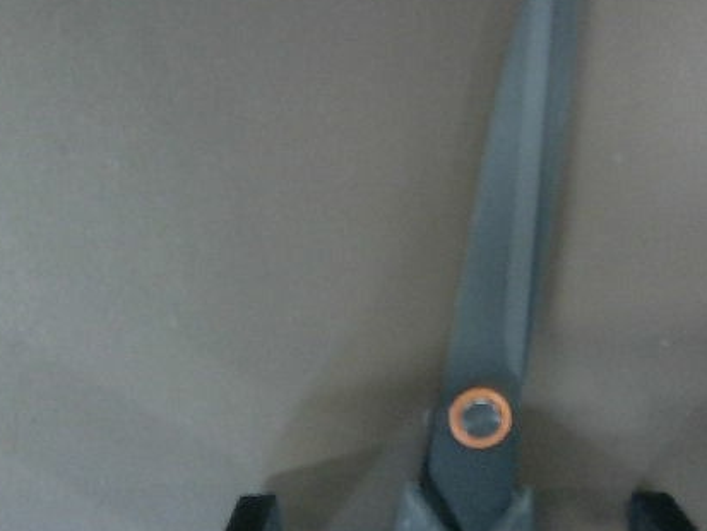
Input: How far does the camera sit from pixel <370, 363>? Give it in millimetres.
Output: 143 mm
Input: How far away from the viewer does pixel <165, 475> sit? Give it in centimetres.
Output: 15.1 cm
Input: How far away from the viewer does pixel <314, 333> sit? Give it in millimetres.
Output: 143 mm
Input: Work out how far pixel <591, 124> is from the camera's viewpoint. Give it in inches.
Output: 5.2 in
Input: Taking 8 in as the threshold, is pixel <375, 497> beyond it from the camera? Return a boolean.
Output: false
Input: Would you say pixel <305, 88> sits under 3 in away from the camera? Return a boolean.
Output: false
